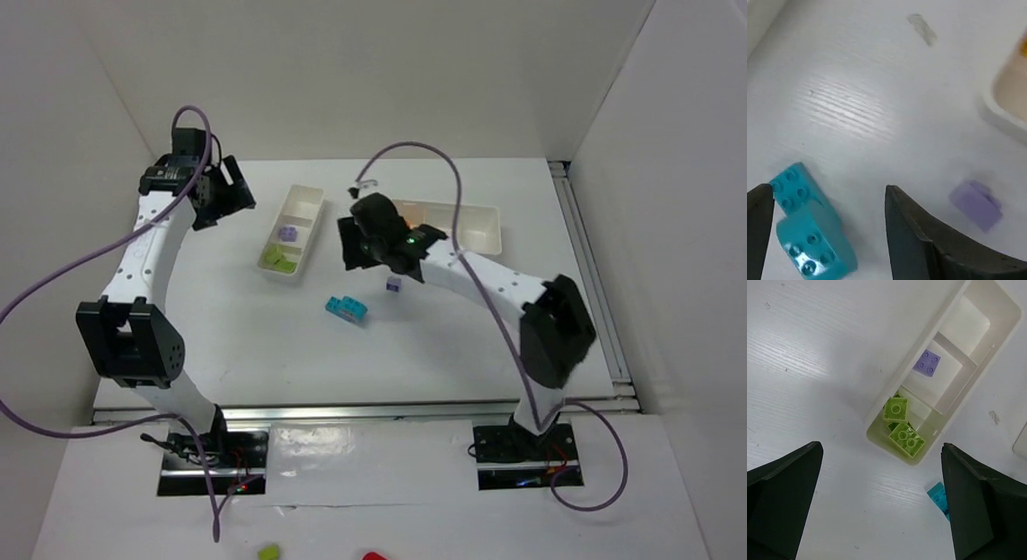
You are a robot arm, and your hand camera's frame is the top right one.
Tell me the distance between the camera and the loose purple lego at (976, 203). 257 millimetres from the camera.
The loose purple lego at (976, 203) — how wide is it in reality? roughly 42 millimetres
